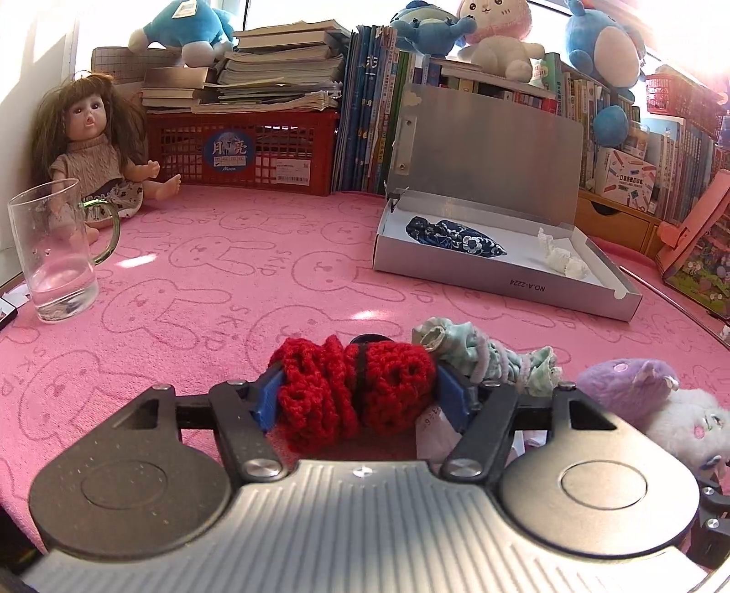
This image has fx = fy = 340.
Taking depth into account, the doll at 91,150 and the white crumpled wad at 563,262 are 62.6 centimeters apart.
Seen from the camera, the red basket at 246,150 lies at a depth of 52.3 centimeters.
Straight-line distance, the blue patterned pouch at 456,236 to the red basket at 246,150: 39.1 centimeters.
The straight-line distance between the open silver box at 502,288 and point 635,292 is 16.7 centimeters.
